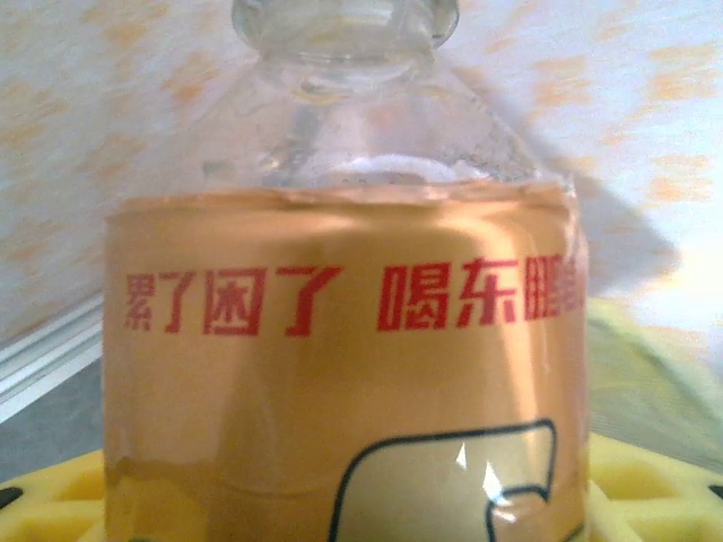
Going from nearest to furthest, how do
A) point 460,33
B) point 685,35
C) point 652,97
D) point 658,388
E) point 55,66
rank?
point 55,66
point 658,388
point 685,35
point 652,97
point 460,33

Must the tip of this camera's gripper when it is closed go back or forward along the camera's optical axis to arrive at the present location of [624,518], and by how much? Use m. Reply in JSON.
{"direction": "back", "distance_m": 0.037}

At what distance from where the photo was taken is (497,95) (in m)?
0.454

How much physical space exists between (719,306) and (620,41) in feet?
0.912

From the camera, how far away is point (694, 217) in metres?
0.417

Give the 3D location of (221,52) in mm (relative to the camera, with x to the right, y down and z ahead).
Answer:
(-115, -188, 378)

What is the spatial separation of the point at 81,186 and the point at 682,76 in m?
0.512

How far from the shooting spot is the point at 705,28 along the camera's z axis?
0.354 m

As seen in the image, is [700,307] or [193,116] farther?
[700,307]

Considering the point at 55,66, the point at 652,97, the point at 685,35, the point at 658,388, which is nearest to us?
the point at 55,66

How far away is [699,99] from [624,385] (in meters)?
0.252

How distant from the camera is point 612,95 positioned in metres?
0.405

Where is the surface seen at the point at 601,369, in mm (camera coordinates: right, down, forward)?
(194, 77, 348)

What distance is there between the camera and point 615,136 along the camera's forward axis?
41.9 centimetres

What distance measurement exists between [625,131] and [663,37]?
3.08 inches

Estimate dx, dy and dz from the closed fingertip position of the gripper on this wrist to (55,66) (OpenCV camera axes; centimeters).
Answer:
(-18.5, -16.1, 17.6)

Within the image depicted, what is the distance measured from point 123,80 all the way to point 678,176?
47.9 centimetres

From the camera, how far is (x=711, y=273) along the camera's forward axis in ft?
1.418

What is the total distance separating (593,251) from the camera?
48.0 cm

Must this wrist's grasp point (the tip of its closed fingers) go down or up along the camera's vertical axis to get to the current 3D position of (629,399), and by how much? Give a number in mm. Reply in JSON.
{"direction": "down", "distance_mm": 66}

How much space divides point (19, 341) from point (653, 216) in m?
0.625

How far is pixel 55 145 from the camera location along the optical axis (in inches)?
12.27

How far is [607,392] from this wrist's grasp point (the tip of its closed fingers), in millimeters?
335

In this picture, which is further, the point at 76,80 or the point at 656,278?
the point at 656,278

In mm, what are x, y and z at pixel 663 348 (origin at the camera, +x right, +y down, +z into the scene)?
(229, 57, 328)

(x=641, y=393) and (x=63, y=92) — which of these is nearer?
(x=63, y=92)

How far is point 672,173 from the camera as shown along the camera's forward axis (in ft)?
1.343
